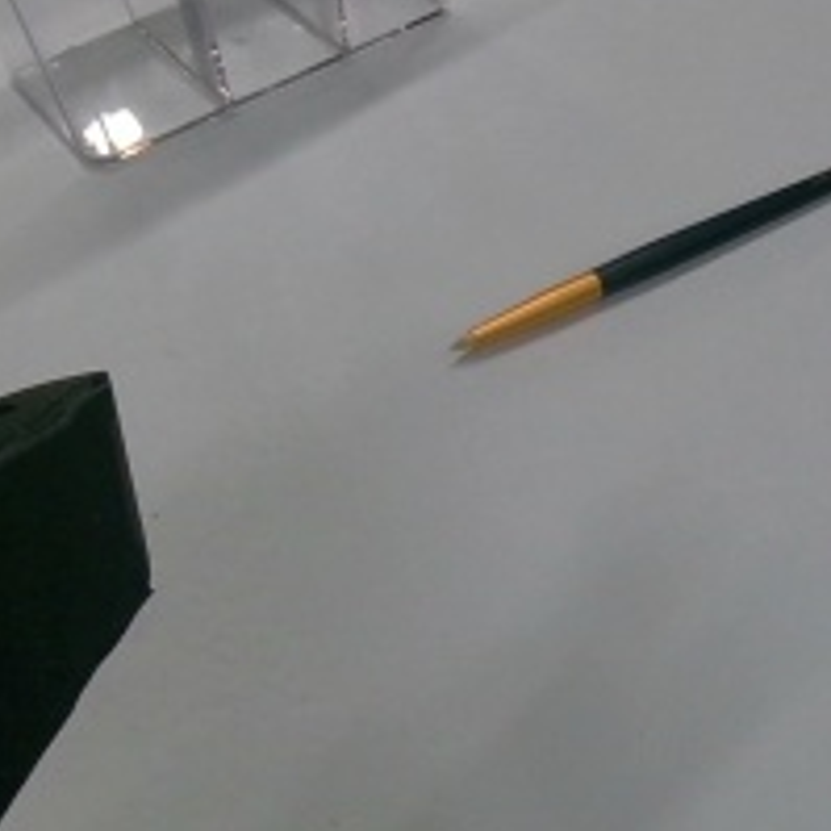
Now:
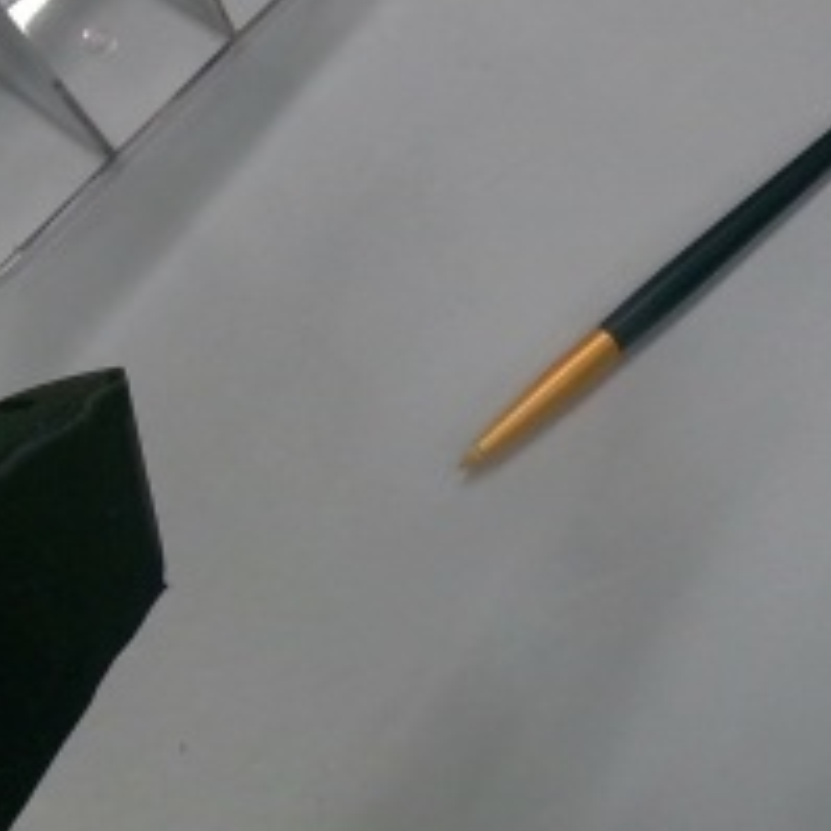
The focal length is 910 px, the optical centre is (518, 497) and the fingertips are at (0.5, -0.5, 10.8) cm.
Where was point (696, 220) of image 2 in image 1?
[683, 225]
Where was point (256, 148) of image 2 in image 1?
[342, 123]
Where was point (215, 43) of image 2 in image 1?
[328, 54]
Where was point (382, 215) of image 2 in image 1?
[430, 180]
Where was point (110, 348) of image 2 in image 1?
[183, 231]
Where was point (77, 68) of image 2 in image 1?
[224, 46]
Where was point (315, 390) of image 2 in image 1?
[346, 282]
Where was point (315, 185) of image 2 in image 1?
[382, 153]
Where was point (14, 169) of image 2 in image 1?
[150, 100]
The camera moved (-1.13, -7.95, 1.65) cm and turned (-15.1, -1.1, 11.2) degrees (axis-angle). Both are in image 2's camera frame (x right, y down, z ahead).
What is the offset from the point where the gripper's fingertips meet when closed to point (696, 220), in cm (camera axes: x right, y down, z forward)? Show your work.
Same point in image 1: (683, 225)
Lens distortion: small
Without the rotation = (683, 225) rotated by (15.1, 1.1, -11.2) degrees = (635, -100)
Disparity in y = -100 - 220 = -320 px
Pixels from centre = -100 - 497 = -597 px
Depth = (focal length × move down - pixels from centre × move ahead) / disparity = (910 × (-7.95) - (-597) × 1.65) / (-320) = (-7234.5 - (-985.05)) / (-320) = -6249.45 / (-320) = 19.5 cm
Right of the camera = (x - centre x) × depth / focal length = (696 - 518) × 19.5 / 910 = 3.8 cm
Down from the camera = (y - centre y) × depth / focal length = (220 - 497) × 19.5 / 910 = -5.9 cm
From the fingertips = (right, down, depth) - fingertips = (3.8, -5.9, 19.5) - (0.5, -0.5, 10.8) = (3.3, -5.4, 8.7) cm
Between the fingers? no
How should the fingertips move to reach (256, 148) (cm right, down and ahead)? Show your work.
Same point in image 1: (342, 123)
Lens distortion: small
Without the rotation = (342, 123) rotated by (15.1, 1.1, -11.2) degrees = (228, -145)
Disparity in y = -145 - 148 = -293 px
Pixels from centre = -145 - 497 = -642 px
Depth = (focal length × move down - pixels from centre × move ahead) / disparity = (910 × (-7.95) - (-642) × 1.65) / (-293) = (-7234.5 - (-1059.3)) / (-293) = -6175.2 / (-293) = 21.1 cm
Right of the camera = (x - centre x) × depth / focal length = (256 - 518) × 21.1 / 910 = -6.1 cm
Down from the camera = (y - centre y) × depth / focal length = (148 - 497) × 21.1 / 910 = -8.1 cm
From the fingertips = (right, down, depth) - fingertips = (-6.1, -8.1, 21.1) - (0.5, -0.5, 10.8) = (-6.6, -7.6, 10.3) cm
Between the fingers? no
